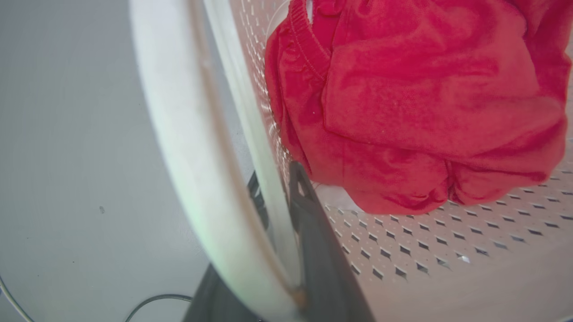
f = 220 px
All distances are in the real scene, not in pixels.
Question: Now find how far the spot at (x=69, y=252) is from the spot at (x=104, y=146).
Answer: 20.6 cm

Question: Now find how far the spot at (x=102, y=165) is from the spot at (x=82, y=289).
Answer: 23.3 cm

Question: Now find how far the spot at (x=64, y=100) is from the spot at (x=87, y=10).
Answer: 18.3 cm

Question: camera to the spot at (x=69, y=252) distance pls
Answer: 38.9 cm

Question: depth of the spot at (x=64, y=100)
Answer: 42.0 cm

